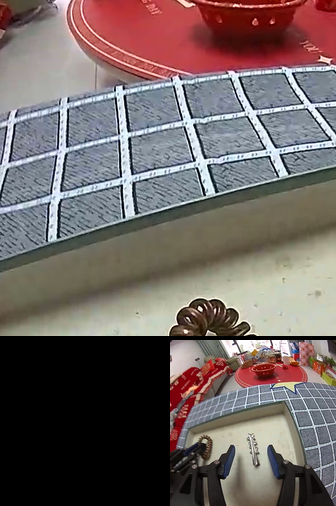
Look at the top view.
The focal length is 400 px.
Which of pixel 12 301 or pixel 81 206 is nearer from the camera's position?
pixel 12 301

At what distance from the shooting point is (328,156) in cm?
20.4

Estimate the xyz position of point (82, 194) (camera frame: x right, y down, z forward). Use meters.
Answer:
(-0.044, 0.013, 0.205)

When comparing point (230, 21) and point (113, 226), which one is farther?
point (230, 21)

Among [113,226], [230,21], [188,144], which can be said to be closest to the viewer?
[113,226]

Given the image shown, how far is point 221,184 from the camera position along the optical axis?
19.5 centimetres

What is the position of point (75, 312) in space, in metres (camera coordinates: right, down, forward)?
(-0.038, 0.056, 0.148)

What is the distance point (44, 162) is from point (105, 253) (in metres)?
0.11

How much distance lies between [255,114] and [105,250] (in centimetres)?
14.0

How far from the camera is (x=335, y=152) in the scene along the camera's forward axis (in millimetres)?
205

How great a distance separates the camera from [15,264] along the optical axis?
137 millimetres

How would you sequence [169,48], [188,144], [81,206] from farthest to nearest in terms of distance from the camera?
[169,48]
[188,144]
[81,206]

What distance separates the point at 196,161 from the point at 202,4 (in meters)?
0.41

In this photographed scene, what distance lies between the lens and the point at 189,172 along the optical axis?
20.6 centimetres

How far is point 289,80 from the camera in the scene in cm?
26.8

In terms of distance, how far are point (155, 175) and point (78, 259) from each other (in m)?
0.08

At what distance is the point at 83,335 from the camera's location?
14.1cm

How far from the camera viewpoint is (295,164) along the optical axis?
0.20m

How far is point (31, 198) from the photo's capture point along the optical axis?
21.1 centimetres

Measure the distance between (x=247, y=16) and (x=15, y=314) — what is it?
0.50 metres

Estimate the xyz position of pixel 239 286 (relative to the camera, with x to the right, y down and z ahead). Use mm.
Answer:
(28, 45, 147)

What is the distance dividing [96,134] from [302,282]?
15.6cm

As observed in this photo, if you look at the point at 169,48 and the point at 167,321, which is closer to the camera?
the point at 167,321
